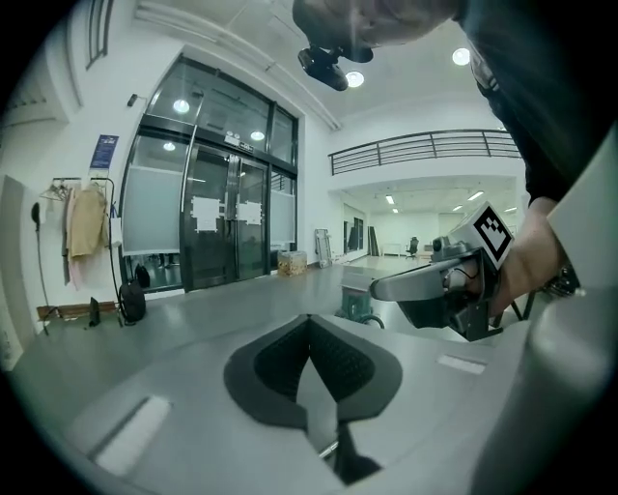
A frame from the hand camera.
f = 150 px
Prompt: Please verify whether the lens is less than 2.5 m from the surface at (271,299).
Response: Yes

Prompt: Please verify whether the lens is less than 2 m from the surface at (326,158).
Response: No

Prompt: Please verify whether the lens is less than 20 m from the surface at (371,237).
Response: Yes

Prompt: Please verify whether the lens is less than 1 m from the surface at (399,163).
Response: No

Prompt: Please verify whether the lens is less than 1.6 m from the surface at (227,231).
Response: No

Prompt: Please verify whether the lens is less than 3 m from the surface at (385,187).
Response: No

